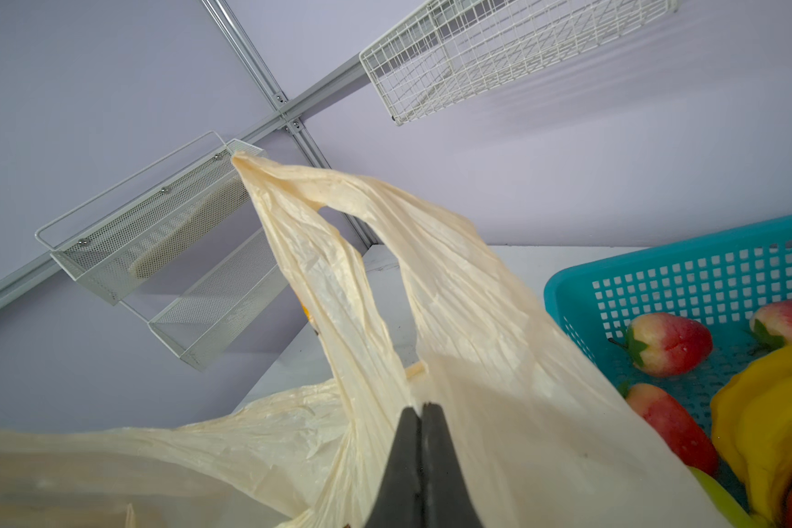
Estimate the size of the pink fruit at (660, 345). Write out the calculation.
Physical span: about 6.6 cm
Edge pixels: (638, 368), (687, 318)
Span in the image = sqrt((687 - 638)^2 + (368 - 318)^2) = 70 px
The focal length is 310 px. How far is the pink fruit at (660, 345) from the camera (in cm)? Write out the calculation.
Depth = focal length * physical span / span in the image = 310 * 6.6 / 70 = 29.2 cm
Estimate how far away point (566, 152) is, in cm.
45.2
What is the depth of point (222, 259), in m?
0.660
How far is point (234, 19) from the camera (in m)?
0.654
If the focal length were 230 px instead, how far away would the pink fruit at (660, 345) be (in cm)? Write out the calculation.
Depth = focal length * physical span / span in the image = 230 * 6.6 / 70 = 21.7 cm
